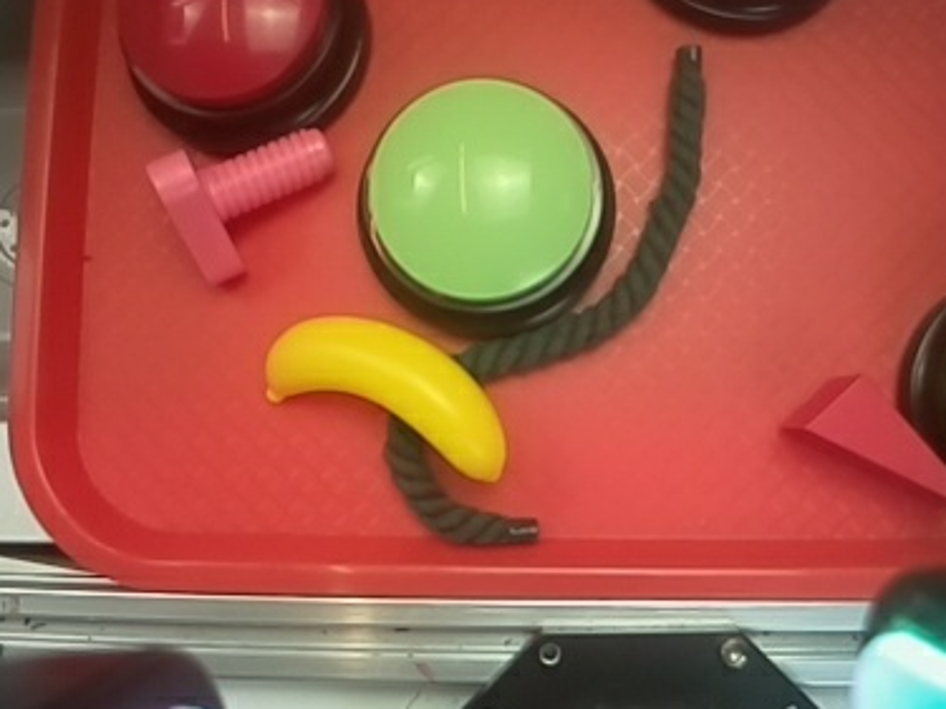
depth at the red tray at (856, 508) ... 282 millimetres.
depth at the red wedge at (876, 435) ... 268 millimetres.
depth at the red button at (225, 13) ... 255 millimetres.
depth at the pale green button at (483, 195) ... 256 millimetres.
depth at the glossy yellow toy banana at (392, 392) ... 260 millimetres.
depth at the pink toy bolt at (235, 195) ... 267 millimetres.
